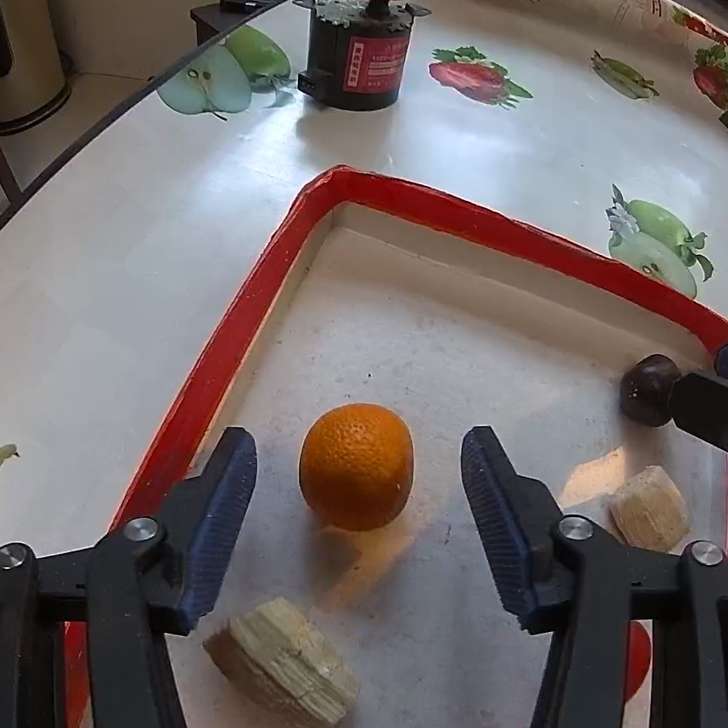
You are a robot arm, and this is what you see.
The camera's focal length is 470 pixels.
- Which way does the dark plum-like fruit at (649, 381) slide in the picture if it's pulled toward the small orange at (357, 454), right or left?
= left
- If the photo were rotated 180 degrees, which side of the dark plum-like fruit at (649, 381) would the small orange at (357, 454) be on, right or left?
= right
